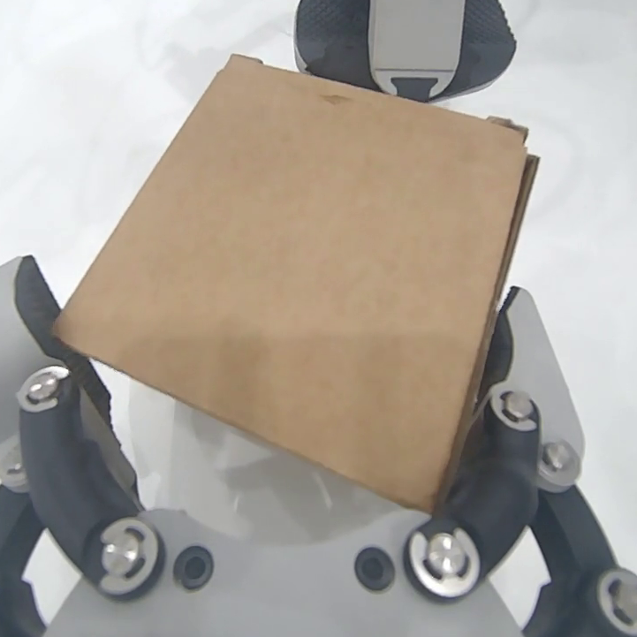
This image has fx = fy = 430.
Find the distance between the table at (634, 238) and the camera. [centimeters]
From where the picture was taken, the table at (634, 238) is about 17.0 cm away.
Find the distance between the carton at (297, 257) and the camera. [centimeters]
From where the picture was taken, the carton at (297, 257) is about 9.2 cm away.
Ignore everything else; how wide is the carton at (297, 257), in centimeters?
Edge to edge, the carton at (297, 257) spans 8.5 cm.
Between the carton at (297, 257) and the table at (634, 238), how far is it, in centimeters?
The table at (634, 238) and the carton at (297, 257) are 16.2 cm apart.
